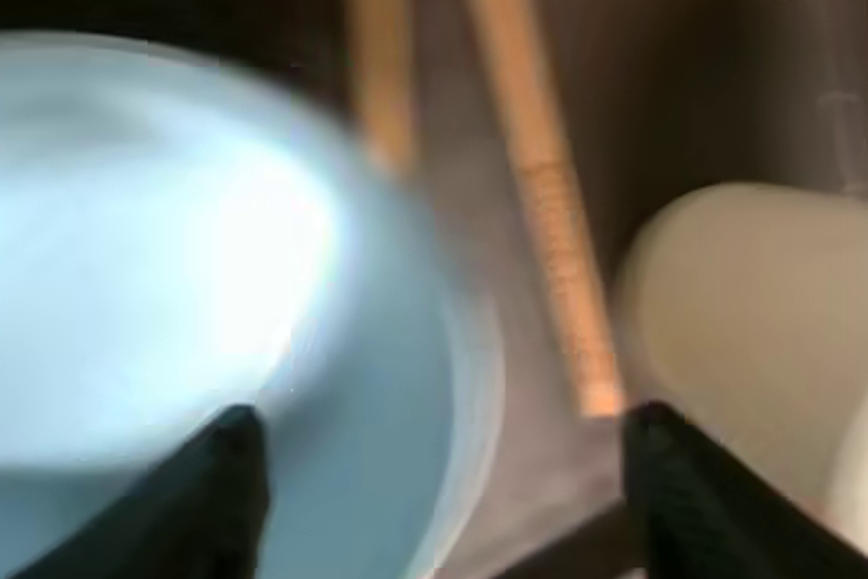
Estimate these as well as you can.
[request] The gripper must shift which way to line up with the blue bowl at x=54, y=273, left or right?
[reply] left
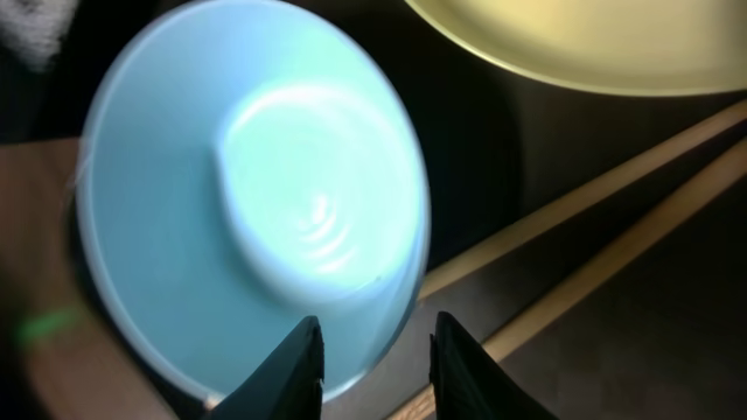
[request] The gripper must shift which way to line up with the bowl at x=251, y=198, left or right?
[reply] left
